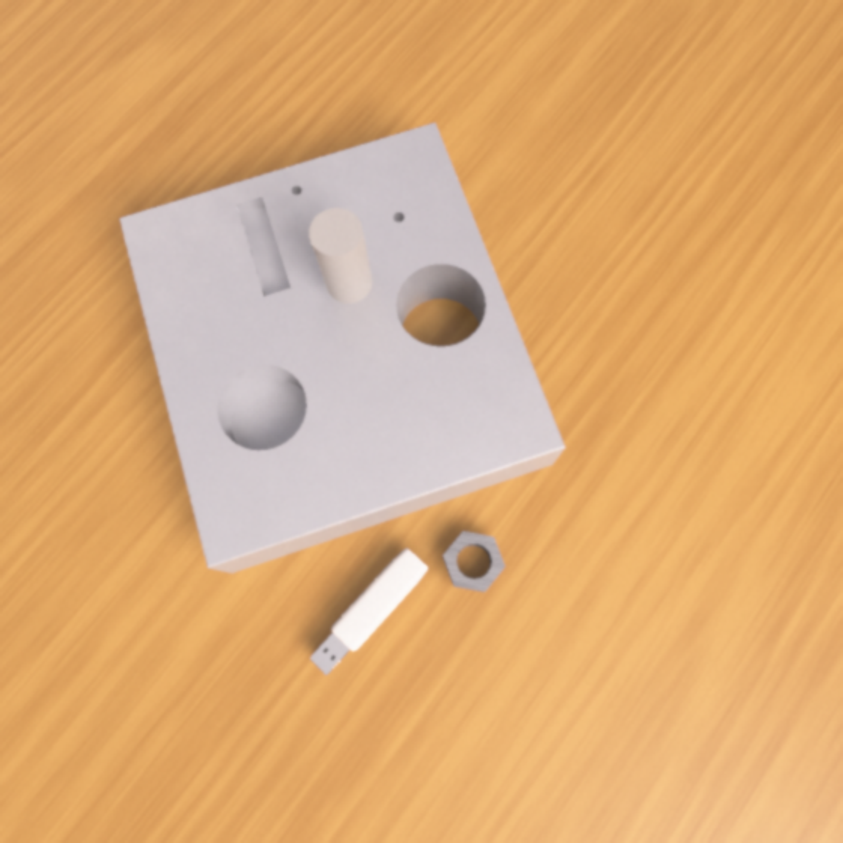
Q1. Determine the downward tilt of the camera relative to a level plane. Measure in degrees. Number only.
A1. 75

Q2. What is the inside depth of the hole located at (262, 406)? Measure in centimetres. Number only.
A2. 2

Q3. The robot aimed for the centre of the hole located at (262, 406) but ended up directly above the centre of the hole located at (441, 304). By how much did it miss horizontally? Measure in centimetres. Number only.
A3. 7

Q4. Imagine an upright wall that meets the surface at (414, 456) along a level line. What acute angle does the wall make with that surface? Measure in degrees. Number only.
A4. 90

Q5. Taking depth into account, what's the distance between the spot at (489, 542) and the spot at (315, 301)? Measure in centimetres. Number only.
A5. 11

